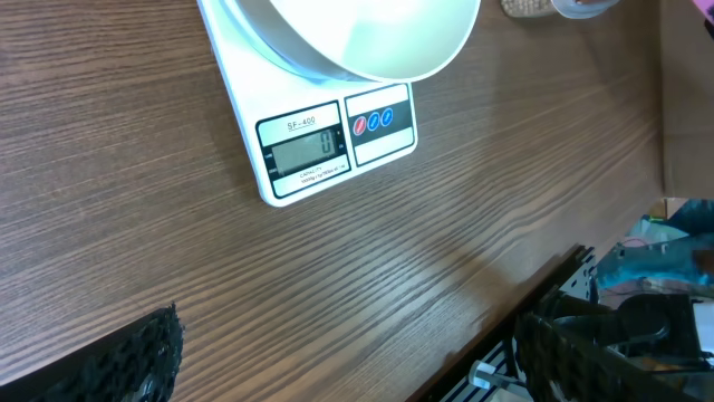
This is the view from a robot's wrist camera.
1. What's the z-distance of pixel x=621, y=37 from the camera? Tell me briefly.
The camera is 24 in from pixel x=621, y=37.
2. What's the z-distance of the white bowl at x=357, y=32 from the camera? Tell me briefly.
The camera is 11 in from the white bowl at x=357, y=32.
3. What's the z-distance of the black rail at x=491, y=336 from the camera? Tell me briefly.
The camera is 17 in from the black rail at x=491, y=336.
4. What's the z-distance of pixel x=305, y=176 from the camera? Tell me briefly.
The camera is 10 in from pixel x=305, y=176.
5. What's the z-distance of pixel x=212, y=284 from the camera? Tell me briefly.
The camera is 10 in from pixel x=212, y=284.
